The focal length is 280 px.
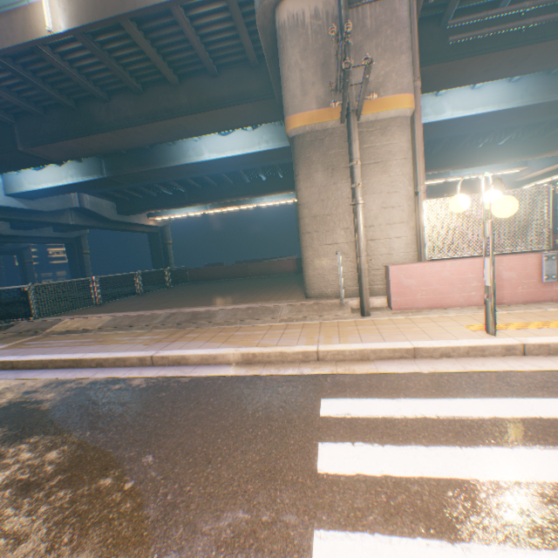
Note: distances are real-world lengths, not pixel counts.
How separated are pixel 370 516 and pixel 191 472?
1422 millimetres

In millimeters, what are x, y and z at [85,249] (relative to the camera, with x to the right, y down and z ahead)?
(-31376, -4724, 45125)

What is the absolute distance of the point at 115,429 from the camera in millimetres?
3047

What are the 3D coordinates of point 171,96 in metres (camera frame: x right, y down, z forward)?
(-4.70, -7.97, 12.17)

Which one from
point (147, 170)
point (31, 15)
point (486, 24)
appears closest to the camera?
point (31, 15)

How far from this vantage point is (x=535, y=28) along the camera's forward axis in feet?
31.6

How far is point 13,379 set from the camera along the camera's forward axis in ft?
16.0

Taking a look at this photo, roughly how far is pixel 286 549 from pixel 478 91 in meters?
20.3

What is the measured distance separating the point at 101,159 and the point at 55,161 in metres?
3.82

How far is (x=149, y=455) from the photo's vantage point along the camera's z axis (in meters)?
2.57

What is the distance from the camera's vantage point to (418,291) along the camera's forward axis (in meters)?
5.91

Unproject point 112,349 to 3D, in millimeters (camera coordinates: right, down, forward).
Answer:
(-3216, 1359, 5402)

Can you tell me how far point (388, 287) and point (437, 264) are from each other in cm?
106

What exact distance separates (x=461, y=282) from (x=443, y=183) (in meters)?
47.9

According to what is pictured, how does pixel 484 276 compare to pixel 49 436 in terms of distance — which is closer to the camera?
pixel 49 436

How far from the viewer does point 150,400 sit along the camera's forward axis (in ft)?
11.9

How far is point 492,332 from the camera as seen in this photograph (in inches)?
162

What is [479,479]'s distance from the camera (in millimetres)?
1973

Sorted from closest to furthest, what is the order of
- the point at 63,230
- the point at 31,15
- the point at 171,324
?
the point at 171,324 < the point at 31,15 < the point at 63,230

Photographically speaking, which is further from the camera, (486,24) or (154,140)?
(154,140)

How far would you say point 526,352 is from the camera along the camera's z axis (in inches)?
148

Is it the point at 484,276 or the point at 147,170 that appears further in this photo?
the point at 147,170

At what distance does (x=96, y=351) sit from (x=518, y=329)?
23.9 feet
